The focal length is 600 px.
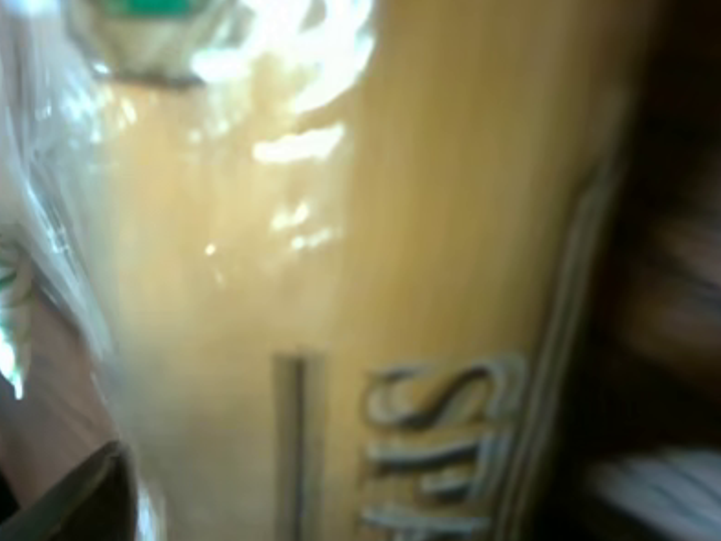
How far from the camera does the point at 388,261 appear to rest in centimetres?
6.2

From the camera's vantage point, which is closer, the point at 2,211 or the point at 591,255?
the point at 591,255

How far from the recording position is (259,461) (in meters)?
0.072

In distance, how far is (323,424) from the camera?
0.068 metres

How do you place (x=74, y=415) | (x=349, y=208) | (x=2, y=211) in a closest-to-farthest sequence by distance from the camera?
1. (x=349, y=208)
2. (x=2, y=211)
3. (x=74, y=415)

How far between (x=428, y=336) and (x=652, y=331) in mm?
29

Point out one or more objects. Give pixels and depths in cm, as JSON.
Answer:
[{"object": "yellow spaghetti pack", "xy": [443, 206], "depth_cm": 6.1}]

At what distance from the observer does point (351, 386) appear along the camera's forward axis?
0.066 m

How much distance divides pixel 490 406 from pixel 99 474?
52 mm

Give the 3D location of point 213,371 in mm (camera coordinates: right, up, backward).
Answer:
(-18, -12, -71)

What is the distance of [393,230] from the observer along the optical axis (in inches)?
2.42

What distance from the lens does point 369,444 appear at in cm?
6.8

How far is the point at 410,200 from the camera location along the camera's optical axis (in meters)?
0.061

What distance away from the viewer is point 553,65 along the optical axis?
5.9 cm

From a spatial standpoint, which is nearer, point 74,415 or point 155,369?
point 155,369

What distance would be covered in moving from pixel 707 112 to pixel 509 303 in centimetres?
2.8

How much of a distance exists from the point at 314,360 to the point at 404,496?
0.065ft

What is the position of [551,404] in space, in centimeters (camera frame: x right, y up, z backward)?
(2.4, -1.7, -8.1)
